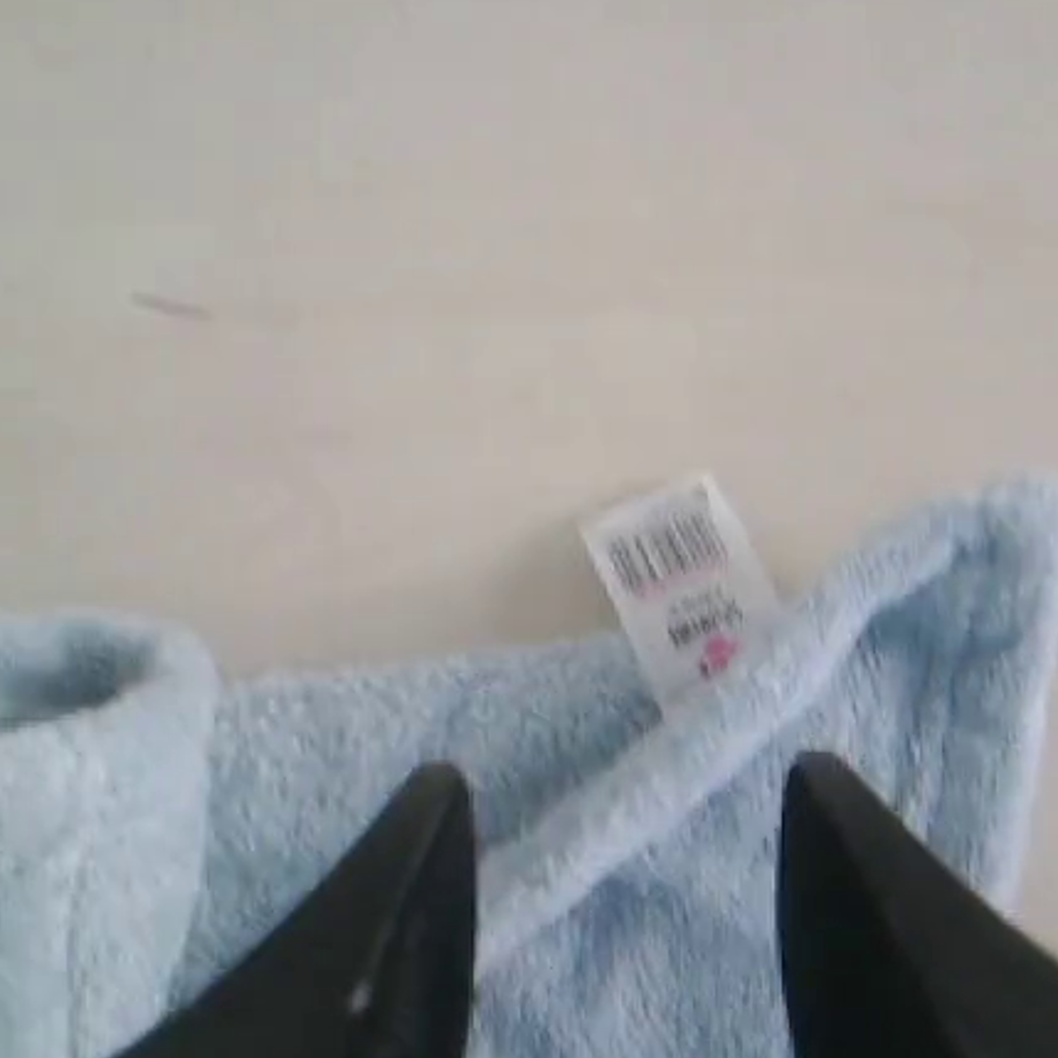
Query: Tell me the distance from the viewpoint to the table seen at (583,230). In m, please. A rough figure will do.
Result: 0.25
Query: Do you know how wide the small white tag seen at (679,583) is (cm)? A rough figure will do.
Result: 3
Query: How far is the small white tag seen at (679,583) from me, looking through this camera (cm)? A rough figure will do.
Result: 23
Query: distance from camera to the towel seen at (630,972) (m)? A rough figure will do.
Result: 0.22
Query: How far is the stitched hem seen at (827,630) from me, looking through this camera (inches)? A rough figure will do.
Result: 9
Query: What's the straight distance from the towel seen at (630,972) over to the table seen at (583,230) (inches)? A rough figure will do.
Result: 6
